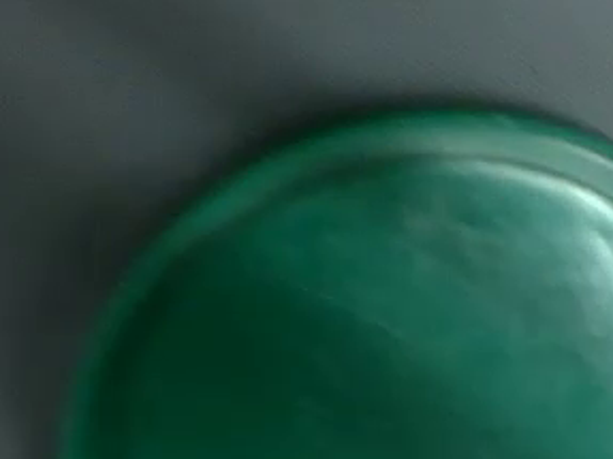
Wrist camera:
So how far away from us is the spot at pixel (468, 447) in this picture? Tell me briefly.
Estimated at 159mm.
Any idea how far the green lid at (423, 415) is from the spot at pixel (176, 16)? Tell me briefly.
55mm or so.
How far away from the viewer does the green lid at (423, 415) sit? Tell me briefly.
Roughly 157mm from the viewpoint.
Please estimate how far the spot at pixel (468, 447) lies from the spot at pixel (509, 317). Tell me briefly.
About 18mm.
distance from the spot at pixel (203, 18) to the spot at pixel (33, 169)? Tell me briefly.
Around 26mm, point to point.
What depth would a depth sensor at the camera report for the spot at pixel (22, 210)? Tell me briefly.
Its depth is about 151mm.
